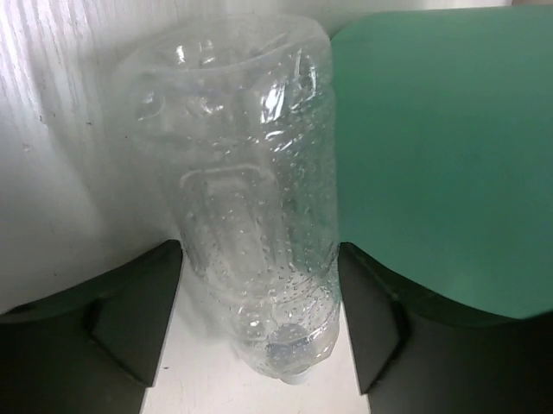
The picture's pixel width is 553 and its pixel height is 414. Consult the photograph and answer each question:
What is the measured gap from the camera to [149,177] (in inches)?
5.05

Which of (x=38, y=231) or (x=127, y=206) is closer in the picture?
(x=38, y=231)

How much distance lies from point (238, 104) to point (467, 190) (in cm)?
9.5

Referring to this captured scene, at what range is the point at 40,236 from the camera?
10.7 cm

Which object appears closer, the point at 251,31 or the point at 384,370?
the point at 384,370

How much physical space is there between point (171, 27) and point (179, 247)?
0.086m

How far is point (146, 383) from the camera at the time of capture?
4.40 inches

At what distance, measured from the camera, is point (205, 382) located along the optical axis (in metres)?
0.211

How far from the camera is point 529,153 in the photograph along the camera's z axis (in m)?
0.117

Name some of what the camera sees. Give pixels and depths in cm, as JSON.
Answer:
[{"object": "bin wall", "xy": [441, 147], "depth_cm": 13.6}, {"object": "bottle", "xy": [251, 207], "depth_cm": 13.7}]

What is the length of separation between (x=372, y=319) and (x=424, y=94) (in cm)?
9.6

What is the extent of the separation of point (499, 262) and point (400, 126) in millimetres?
68

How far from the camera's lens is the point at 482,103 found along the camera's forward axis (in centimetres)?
12.5

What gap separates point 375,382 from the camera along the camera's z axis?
9.4 centimetres

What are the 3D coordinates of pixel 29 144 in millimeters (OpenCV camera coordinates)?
(-69, -19, 96)

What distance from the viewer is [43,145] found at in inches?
3.88

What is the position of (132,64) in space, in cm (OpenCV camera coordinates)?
(-4.4, -4.7, 10.8)

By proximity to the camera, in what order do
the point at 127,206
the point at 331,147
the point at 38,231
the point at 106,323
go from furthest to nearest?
the point at 331,147 > the point at 127,206 > the point at 38,231 > the point at 106,323
